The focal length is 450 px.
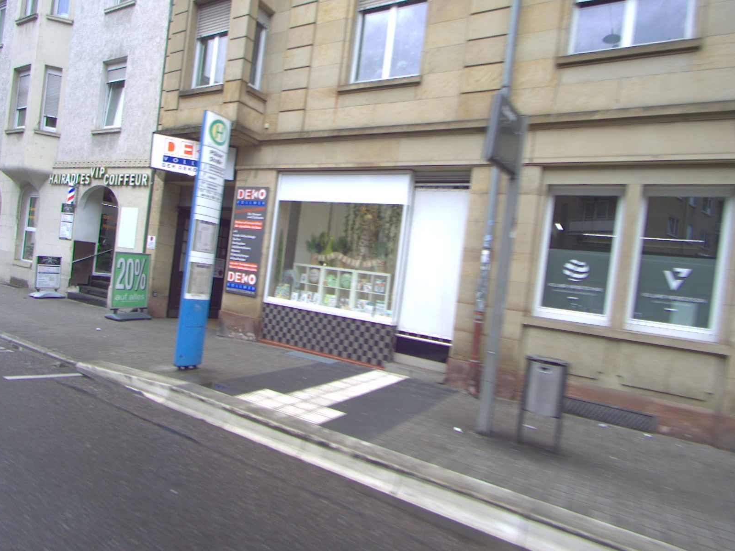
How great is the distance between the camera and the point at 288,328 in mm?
8825

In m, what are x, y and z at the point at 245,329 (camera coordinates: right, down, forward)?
(-2.52, 1.07, 9.23)

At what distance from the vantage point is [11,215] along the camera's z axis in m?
14.4

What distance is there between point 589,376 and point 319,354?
4.45 meters

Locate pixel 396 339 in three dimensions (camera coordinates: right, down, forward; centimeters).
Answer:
(50, 108, 791)

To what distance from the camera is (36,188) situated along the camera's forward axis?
44.8ft

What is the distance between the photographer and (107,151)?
39.5 ft

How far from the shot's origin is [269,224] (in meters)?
9.13

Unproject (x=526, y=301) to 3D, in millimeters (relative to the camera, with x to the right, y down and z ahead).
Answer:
(2303, 367, 6684)

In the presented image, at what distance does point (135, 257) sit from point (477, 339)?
8013mm

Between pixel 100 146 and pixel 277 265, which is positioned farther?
pixel 100 146

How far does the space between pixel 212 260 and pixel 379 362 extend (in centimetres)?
325

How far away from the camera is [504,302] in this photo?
16.1ft

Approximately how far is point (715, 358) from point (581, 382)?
1518mm

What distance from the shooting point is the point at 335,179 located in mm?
8592

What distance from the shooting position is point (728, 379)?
18.2ft

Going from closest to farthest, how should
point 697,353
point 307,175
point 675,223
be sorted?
point 697,353 < point 307,175 < point 675,223

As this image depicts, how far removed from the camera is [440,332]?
755 centimetres

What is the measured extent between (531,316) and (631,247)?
5.09 ft

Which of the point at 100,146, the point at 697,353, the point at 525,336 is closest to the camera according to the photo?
the point at 697,353

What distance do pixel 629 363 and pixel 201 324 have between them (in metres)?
5.79

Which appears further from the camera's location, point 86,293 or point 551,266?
point 86,293

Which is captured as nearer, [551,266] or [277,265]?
[551,266]
